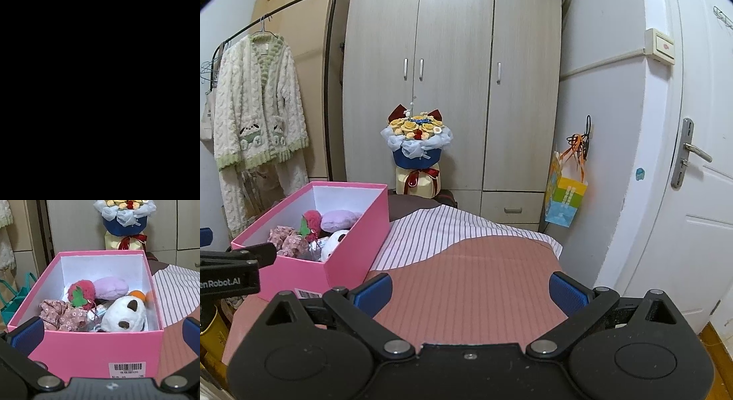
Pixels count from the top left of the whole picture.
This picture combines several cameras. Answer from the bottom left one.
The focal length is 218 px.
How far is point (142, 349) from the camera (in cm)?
25.7
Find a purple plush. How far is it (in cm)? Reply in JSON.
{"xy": [110, 287], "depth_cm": 38.9}
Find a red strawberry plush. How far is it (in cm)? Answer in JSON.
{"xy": [81, 292], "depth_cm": 39.0}
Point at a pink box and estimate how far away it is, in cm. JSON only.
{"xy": [96, 350], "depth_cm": 26.1}
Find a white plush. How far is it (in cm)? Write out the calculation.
Position in the image: (123, 315)
Endpoints: (104, 313), (146, 313)
Apparent span = 146 − 104 = 42 px
Physical span ≈ 7.5 cm
Depth = focal length × physical span / apparent span = 218 × 7.5 / 42 = 38.9 cm
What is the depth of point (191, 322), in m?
0.124
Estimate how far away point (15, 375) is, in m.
0.059
